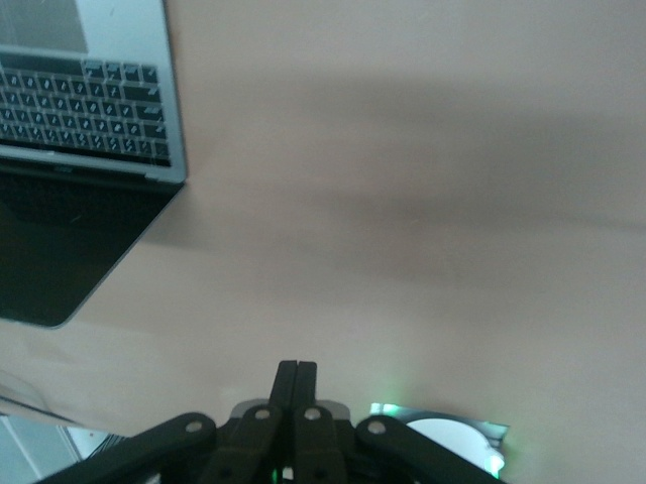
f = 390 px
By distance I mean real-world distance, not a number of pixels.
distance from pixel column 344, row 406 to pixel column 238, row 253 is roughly 29.2 centimetres
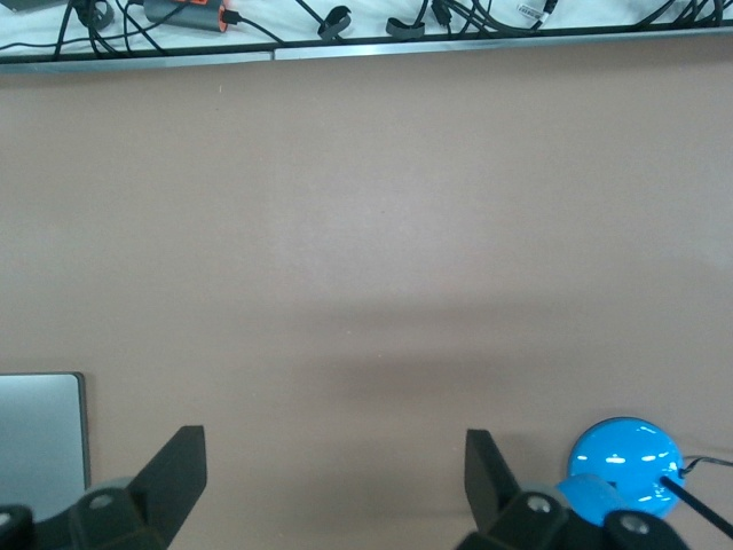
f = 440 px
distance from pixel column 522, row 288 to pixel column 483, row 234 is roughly 8.4 centimetres
